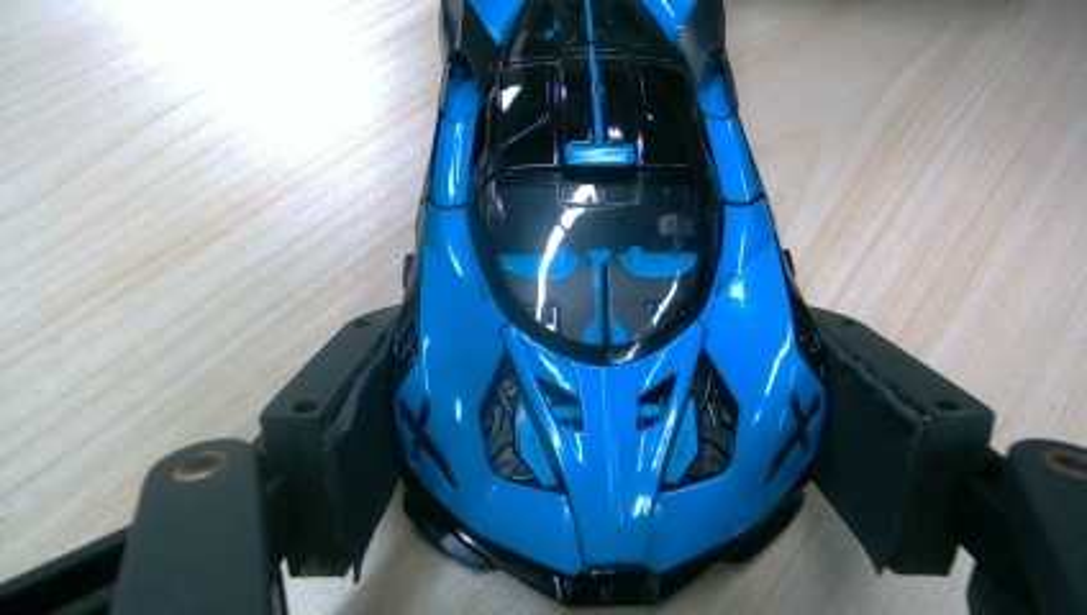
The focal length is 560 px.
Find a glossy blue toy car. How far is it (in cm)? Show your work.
Location: (608, 365)
Edges: (406, 302), (801, 302)
Size in pixels = 801 - 406 = 395 px
Actual size ≈ 5.9 cm
Distance = focal length × actual size / size in pixels = 560 × 5.9 / 395 = 8.4 cm
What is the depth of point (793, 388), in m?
0.076
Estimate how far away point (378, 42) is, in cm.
16.3
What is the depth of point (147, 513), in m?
0.050
